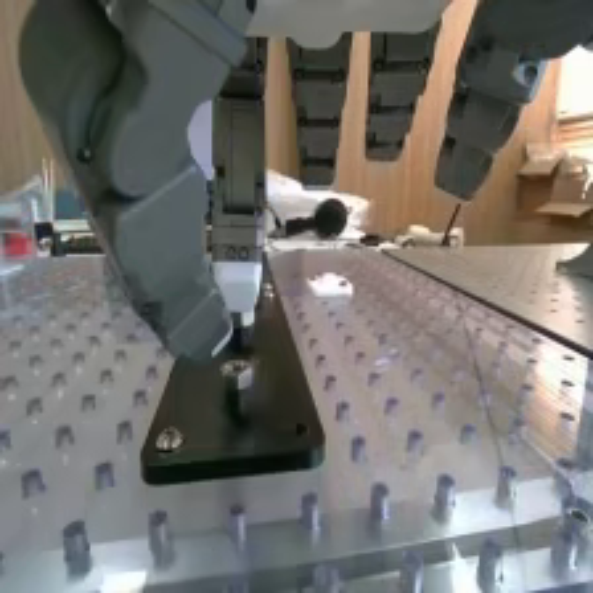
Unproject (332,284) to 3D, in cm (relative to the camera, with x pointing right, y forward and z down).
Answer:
(3.0, 34.6, -0.8)

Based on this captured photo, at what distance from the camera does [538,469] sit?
135 millimetres

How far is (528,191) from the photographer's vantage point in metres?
3.04

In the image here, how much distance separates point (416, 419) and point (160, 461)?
0.356 ft

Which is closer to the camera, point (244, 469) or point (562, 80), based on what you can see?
point (244, 469)

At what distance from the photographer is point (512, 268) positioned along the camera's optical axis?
1.475 feet

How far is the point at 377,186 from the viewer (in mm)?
2818

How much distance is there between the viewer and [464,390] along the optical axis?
0.612 feet

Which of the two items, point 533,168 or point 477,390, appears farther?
point 533,168

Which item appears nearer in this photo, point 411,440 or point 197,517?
point 197,517

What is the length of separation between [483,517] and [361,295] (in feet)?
0.77

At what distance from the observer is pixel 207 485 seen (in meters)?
0.13

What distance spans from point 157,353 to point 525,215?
3.52m

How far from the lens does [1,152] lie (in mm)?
2483

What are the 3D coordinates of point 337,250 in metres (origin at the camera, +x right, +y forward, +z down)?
(0.057, 0.558, -0.052)

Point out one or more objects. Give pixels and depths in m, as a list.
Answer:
- smaller nut (239, 374): 0.149 m

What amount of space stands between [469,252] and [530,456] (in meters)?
0.45

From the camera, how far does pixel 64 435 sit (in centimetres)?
15.2
